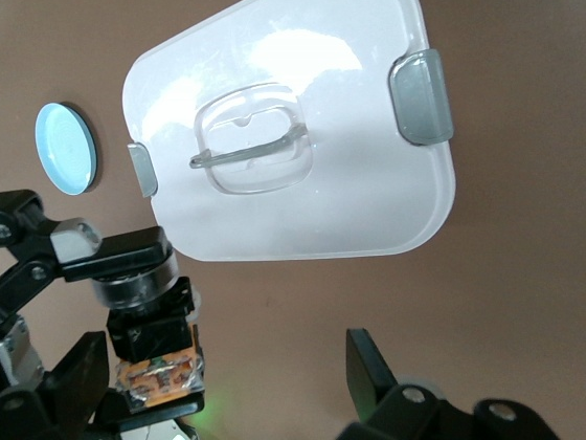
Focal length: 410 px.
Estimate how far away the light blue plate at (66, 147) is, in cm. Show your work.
Physical size ≈ 18.2 cm
Edge pixels: (51, 104), (80, 192)
Apparent size = √((80 - 51)² + (192 - 104)²) = 93 px
Distance from the camera = focal length × physical size / apparent size = 410 × 18.2 / 93 = 80.2 cm
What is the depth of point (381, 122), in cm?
30.7
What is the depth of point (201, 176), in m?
0.426
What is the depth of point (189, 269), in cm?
71.6
